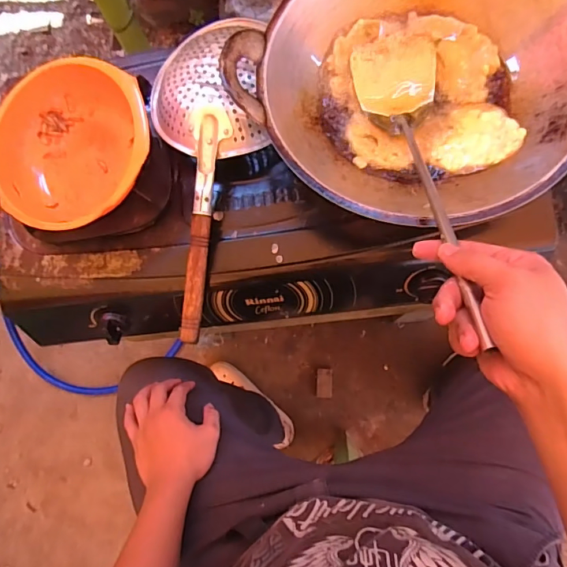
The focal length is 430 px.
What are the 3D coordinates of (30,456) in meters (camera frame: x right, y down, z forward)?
(-0.661, 0.454, 1.117)

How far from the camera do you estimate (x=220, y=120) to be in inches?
20.11

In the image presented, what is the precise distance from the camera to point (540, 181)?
0.407 meters

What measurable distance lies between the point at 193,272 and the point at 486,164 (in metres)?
0.343

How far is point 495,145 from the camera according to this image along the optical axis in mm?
463

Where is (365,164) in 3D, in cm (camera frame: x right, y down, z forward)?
(9.1, -13.0, 48.5)

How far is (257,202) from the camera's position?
544 mm

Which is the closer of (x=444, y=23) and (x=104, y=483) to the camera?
(x=444, y=23)

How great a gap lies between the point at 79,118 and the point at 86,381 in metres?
0.828

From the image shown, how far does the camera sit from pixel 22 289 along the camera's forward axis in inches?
22.60

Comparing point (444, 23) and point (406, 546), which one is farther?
point (444, 23)

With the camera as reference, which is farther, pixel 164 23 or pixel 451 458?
pixel 164 23

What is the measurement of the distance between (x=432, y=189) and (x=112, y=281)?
1.305ft

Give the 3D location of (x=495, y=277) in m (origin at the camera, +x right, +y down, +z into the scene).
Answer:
(0.143, -0.003, 0.291)

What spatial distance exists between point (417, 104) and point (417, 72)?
0.033 m

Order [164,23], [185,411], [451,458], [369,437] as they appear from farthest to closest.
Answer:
1. [164,23]
2. [369,437]
3. [185,411]
4. [451,458]

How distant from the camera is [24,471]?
3.629ft

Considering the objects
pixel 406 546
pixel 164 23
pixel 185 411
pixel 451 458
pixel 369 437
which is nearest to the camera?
pixel 406 546

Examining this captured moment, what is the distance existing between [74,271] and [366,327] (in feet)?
2.420

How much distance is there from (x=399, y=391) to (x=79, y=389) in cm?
84.3

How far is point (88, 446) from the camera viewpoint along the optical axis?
1.110 metres

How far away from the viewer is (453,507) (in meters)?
0.454

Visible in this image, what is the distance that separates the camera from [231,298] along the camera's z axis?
1.846 ft
